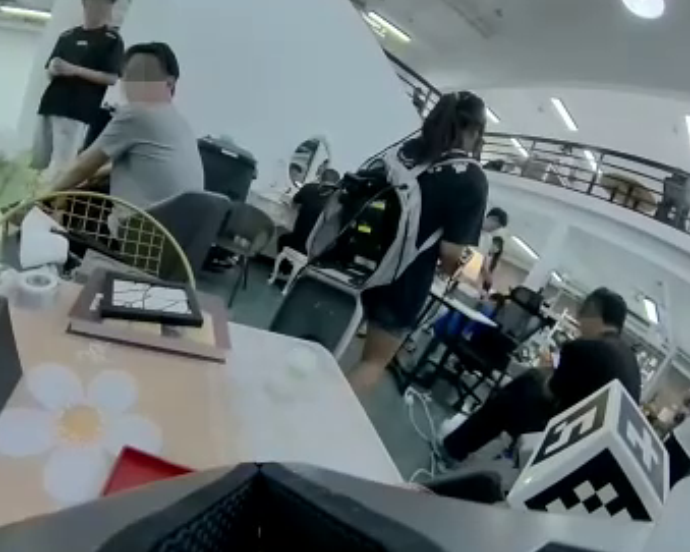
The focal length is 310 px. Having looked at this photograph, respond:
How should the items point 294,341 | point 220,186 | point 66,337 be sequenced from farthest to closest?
point 220,186, point 294,341, point 66,337

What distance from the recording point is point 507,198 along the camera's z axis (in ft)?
17.329

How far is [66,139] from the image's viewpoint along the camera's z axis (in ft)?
4.443

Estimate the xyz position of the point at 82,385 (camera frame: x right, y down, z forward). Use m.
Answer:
(-0.285, 0.119, 0.243)

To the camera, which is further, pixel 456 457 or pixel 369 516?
pixel 456 457

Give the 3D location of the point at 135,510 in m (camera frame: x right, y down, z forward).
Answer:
(-0.051, 0.061, 0.052)

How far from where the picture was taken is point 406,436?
5.659 ft

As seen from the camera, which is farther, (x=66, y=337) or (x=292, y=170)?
(x=292, y=170)

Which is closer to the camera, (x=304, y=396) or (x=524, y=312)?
(x=304, y=396)

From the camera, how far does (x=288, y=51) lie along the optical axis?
2808 mm

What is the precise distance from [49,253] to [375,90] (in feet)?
12.593

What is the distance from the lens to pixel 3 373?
16.2 centimetres

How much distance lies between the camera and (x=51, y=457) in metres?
0.158

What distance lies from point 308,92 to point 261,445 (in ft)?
11.523

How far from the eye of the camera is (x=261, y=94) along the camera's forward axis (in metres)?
2.828

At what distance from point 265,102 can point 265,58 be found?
454 millimetres

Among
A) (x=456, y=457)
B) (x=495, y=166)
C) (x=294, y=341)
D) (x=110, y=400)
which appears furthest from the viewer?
(x=495, y=166)

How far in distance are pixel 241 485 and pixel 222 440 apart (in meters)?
0.268

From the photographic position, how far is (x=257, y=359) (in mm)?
480

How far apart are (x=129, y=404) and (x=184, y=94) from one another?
3109mm

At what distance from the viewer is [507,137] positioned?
17.860 feet

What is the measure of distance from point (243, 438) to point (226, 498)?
28.6cm

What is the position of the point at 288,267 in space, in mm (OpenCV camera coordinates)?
(-554, -87, 3014)
